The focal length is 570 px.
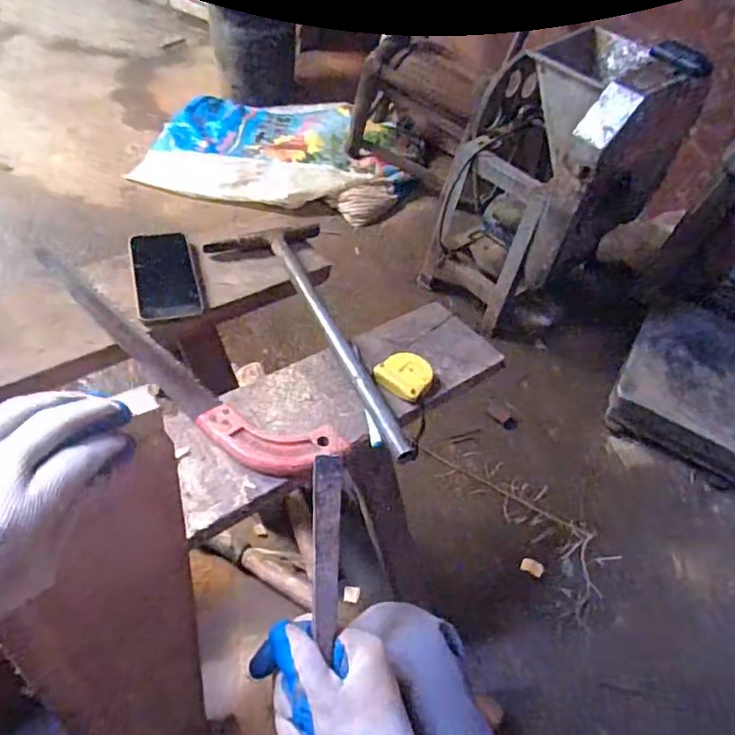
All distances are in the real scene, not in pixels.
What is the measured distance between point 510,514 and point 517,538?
4.6cm

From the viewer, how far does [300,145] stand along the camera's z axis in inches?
71.22

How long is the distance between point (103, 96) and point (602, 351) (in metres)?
1.94

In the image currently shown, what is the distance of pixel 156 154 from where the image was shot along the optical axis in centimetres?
177.3

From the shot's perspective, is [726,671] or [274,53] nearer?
[726,671]

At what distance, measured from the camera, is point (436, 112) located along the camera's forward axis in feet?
6.19

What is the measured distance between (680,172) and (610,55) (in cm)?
47.4

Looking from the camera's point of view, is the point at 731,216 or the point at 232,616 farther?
the point at 731,216

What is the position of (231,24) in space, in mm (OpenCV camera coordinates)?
(-444, -1126, 1884)

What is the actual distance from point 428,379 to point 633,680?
26.46 inches

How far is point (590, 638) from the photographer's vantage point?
938 mm

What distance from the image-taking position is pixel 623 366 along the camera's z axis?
4.062 ft

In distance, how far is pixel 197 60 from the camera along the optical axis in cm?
229.3

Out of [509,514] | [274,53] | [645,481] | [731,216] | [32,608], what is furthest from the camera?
[274,53]

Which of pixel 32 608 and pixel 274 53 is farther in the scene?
pixel 274 53

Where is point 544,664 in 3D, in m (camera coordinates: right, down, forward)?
(0.296, 0.497, 0.962)

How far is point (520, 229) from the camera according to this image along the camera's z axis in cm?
124.6

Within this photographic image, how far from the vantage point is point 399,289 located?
152.7cm

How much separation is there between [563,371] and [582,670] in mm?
656

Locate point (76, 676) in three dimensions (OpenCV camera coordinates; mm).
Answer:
(-380, 404, 750)

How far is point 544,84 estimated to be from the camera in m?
1.15

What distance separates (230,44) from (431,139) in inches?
29.06

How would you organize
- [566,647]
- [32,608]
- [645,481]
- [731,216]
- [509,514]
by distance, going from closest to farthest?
[32,608], [566,647], [509,514], [645,481], [731,216]
